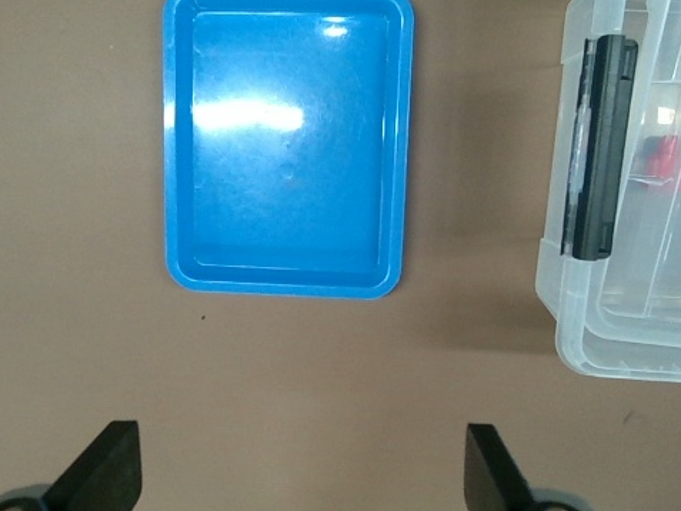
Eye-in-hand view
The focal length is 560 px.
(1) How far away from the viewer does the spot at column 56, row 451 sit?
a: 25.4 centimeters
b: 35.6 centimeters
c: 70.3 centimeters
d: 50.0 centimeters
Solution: c
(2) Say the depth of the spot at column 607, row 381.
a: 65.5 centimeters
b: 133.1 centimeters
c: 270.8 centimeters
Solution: a
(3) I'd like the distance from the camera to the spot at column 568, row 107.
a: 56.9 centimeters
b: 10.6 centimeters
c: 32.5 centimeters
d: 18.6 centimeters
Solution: a
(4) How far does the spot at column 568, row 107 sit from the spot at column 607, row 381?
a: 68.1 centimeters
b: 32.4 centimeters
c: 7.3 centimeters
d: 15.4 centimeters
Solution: b
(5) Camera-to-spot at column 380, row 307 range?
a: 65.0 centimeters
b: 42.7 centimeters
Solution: a
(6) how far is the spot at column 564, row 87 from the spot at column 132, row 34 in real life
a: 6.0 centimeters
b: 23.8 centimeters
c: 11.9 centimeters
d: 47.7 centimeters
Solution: d
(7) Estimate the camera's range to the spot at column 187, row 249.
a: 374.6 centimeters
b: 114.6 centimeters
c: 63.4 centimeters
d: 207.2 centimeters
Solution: c
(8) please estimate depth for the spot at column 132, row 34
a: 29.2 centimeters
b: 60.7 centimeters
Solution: b
